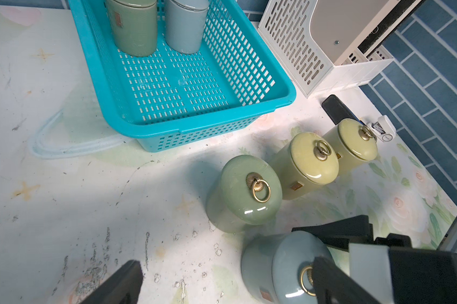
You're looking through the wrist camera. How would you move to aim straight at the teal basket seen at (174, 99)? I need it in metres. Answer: 0.098 m left, 0.030 m up
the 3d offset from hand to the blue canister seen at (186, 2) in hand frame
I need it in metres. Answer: 0.070 m left, 0.176 m up, 0.338 m forward
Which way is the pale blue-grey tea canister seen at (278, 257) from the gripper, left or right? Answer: Right
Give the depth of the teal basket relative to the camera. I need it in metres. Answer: 0.335 m
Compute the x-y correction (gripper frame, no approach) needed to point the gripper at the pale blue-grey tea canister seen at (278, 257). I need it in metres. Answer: 0.052 m right, 0.077 m down
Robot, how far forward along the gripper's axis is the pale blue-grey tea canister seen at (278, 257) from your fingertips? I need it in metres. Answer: 0.057 m
